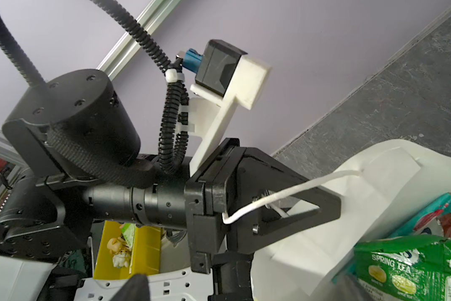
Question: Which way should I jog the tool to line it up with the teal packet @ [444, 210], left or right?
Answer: Right, no doubt.

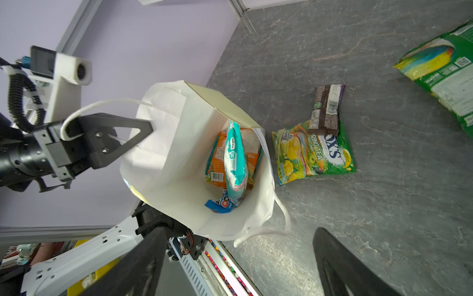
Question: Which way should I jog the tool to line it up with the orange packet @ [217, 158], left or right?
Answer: Left, no doubt.

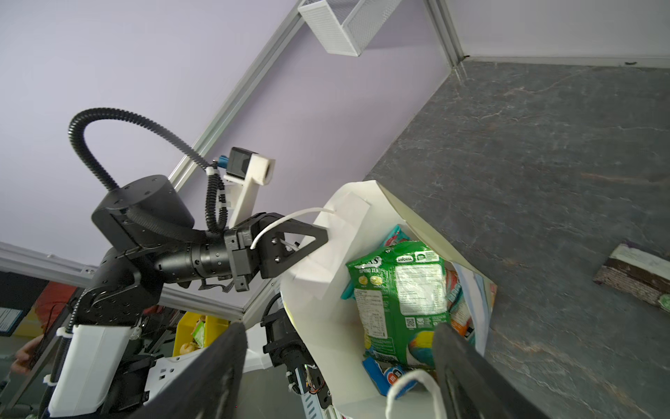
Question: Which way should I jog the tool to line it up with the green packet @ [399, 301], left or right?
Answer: Right, no doubt.

